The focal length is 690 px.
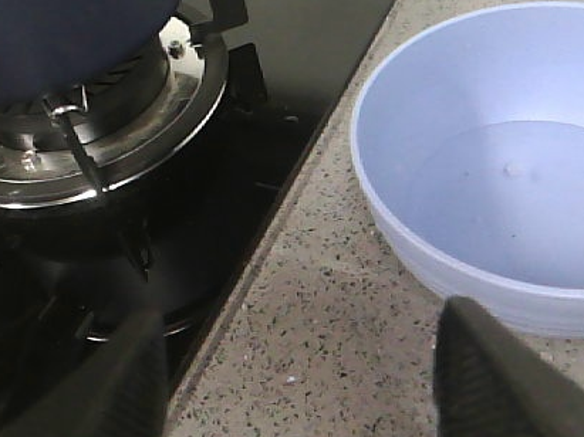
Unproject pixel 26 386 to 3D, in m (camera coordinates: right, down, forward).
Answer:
(-0.108, 0.068, 0.294)

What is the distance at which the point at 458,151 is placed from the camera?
0.324 m

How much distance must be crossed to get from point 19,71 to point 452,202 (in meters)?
0.196

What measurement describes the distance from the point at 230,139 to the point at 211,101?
26 millimetres

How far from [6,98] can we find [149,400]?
0.240m

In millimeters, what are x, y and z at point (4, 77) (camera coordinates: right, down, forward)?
(-121, -60, 294)

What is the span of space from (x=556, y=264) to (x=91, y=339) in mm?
198

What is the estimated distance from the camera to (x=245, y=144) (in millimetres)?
366

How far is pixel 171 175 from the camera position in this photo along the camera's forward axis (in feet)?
1.176

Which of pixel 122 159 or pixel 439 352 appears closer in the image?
pixel 439 352

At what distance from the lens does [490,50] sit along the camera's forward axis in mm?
310

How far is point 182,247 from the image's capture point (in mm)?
328

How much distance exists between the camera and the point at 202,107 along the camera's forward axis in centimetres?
37.5

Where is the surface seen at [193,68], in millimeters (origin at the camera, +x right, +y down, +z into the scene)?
(-56, -86, 394)

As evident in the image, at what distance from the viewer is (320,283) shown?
308mm

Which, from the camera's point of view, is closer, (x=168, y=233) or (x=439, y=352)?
(x=439, y=352)

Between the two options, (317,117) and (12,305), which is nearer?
(12,305)

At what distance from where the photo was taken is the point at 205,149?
36.7cm

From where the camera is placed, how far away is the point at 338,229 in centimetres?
32.5

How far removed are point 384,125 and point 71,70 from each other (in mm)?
138

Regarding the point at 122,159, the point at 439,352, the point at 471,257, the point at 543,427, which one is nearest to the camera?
the point at 543,427

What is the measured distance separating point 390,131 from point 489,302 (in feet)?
0.320

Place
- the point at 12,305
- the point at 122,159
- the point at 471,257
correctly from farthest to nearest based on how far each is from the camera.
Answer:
the point at 122,159, the point at 12,305, the point at 471,257
